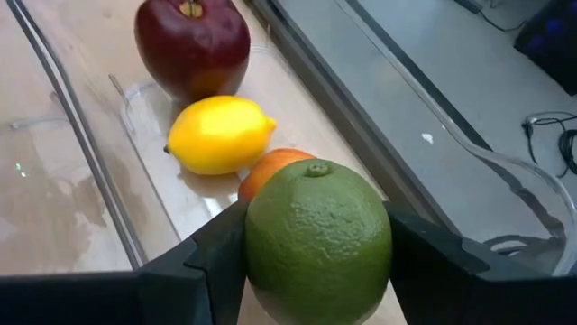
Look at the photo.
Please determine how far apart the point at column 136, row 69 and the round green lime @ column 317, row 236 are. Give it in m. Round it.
The actual distance between the point at column 136, row 69 and the round green lime @ column 317, row 236 is close to 0.24 metres.
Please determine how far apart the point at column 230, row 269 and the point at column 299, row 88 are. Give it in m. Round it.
The actual distance between the point at column 230, row 269 and the point at column 299, row 88 is close to 0.21 metres.
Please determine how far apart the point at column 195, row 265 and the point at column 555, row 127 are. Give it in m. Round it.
The actual distance between the point at column 195, row 265 and the point at column 555, row 127 is close to 2.11 metres.
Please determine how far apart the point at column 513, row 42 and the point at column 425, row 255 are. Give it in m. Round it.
The actual distance between the point at column 513, row 42 and the point at column 425, row 255 is close to 2.37 metres.
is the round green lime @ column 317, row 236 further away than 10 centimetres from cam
nope
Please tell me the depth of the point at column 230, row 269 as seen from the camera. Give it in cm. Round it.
Along the camera's viewing axis, the point at column 230, row 269 is 8 centimetres out.
